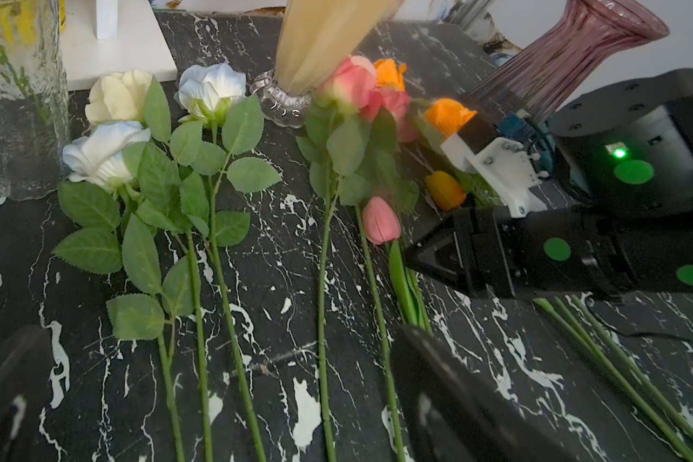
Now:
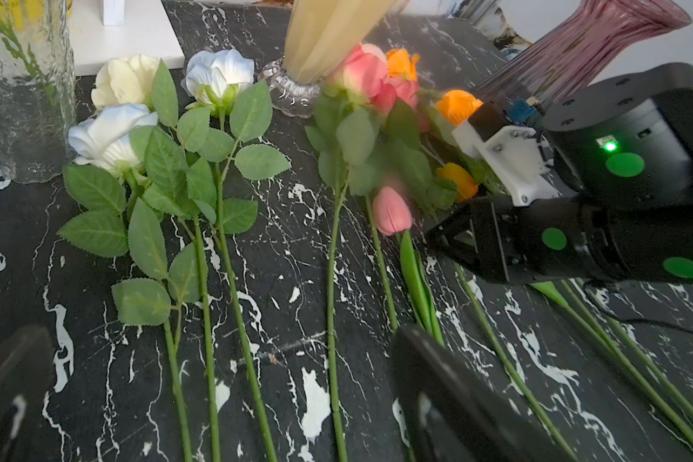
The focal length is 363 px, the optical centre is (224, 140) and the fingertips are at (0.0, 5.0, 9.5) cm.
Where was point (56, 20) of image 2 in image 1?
[49, 47]
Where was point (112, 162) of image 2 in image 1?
[106, 179]
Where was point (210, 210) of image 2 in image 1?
[203, 224]
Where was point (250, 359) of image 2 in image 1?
[243, 370]
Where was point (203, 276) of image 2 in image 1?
[196, 289]
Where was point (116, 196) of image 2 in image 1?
[110, 212]
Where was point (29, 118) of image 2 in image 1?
[23, 139]
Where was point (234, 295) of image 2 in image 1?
[227, 307]
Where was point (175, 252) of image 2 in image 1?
[168, 266]
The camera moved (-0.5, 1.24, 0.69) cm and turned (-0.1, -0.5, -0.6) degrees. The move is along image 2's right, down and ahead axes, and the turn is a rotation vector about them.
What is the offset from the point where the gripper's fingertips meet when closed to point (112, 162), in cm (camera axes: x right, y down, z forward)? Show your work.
Match in image 1: (106, 179)
Lens distortion: small, but non-square pixels can throw off triangulation
Estimated depth ~ 30.8 cm
Right of the camera = (x - centre x) * depth / focal length = (112 - 224) * 30.8 / 363 = -9.5 cm
Down from the camera = (y - centre y) * depth / focal length = (162 - 140) * 30.8 / 363 = 1.9 cm
Offset = (right, down, depth) - fingertips = (-9.5, 1.9, 30.8) - (0.0, 5.0, 9.5) = (-9.5, -3.1, 21.3) cm
Between the fingers? no
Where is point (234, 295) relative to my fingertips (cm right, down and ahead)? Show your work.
Match in image 1: (227, 307)
Lens distortion: small
Without the rotation = (227, 307) rotated by (0.1, 0.5, 0.6) degrees = (228, 306)
Shift in y = 306 - 295 = 11 px
Pixels from centre = 306 - 140 = 166 px
Depth = (focal length * move down - pixels from centre * move ahead) / shift = (363 * 1.24 - 166 * 0.69) / 11 = (450.12 - 114.54) / 11 = 335.58 / 11 = 30.5 cm
Right of the camera ~ 0.9 cm
Down from the camera ~ 12.2 cm
Offset = (right, down, depth) - fingertips = (0.9, 12.2, 30.5) - (0.0, 5.0, 9.5) = (0.9, 7.2, 21.0) cm
Between the fingers? no
